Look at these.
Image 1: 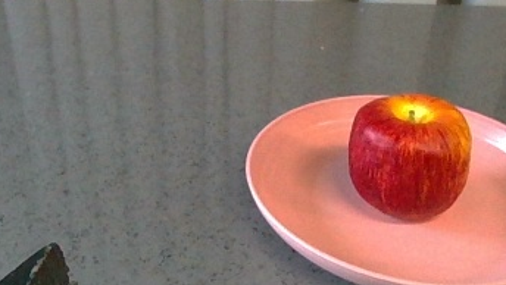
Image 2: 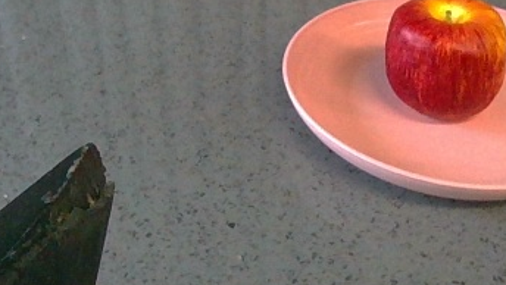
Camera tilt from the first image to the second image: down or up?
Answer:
down
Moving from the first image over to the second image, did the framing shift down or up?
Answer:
down
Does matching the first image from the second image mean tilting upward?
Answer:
yes
